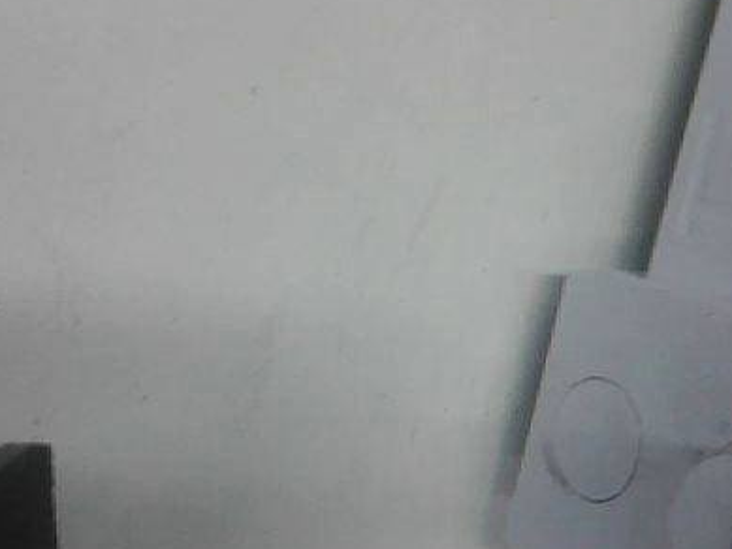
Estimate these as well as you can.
Distance from the spot at pixel (x=467, y=516) to the spot at pixel (x=456, y=8), in centimetres? 17.1 centimeters
Tell me the distance between the camera and the spot at pixel (x=209, y=74). Measure in centimetres. 25.0 centimeters
Say the depth of the spot at pixel (x=324, y=119). Measure in centimetres. 27.0 centimeters
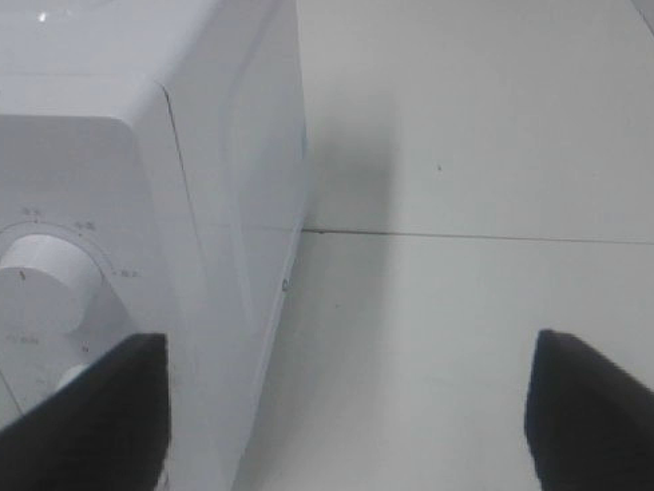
Distance from the spot at pixel (x=367, y=484) to the spot at pixel (x=106, y=47), in centimetres? 27.8 centimeters
Tell me the distance between the camera and the spot at pixel (x=535, y=130). Measure in centimetres. 67.4 centimeters
Say the depth of the spot at pixel (x=68, y=459). Measure in centimetres. 8.4 centimeters
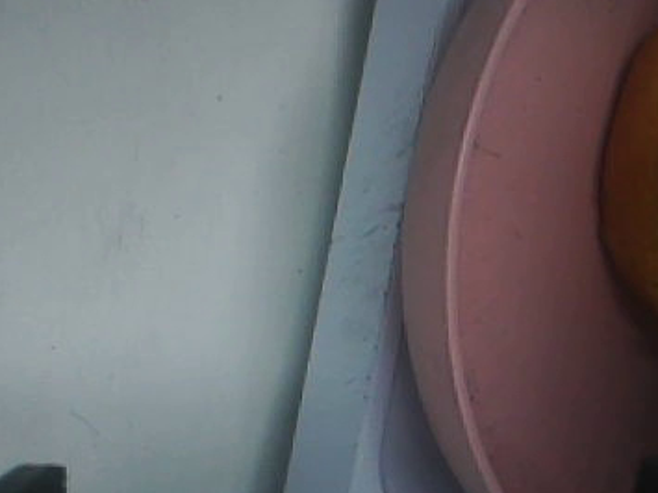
Distance from the spot at pixel (x=45, y=482) to the spot at pixel (x=577, y=291), in centimetres? 21.7 centimeters
Tell me the distance between the camera and the spot at pixel (x=45, y=482). Measure in centimetres. 10.9 centimeters
Say the depth of the spot at pixel (x=516, y=299). Measure in centimetres. 27.9 centimeters
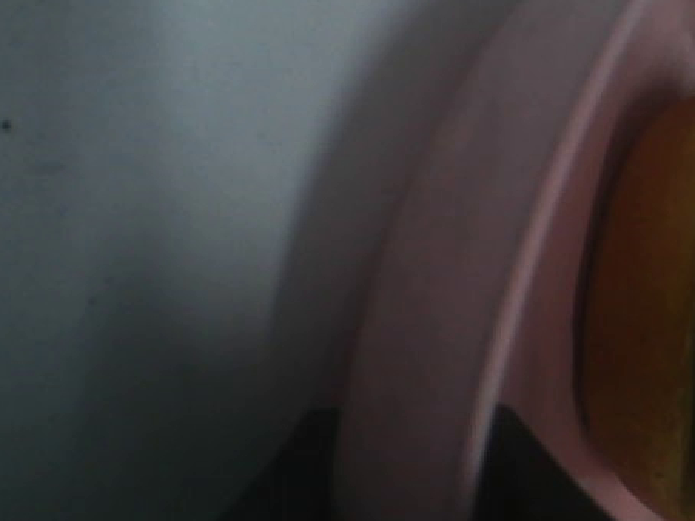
Distance from the spot at pixel (x=487, y=410) to the spot at pixel (x=261, y=30), in centimetres? 6.8 centimeters
Tell me the distance between the camera and the spot at pixel (x=487, y=410). Measure in centimetres. 7.8 centimeters
Say the depth of the spot at pixel (x=399, y=353). Measure in centimetres. 8.6 centimeters
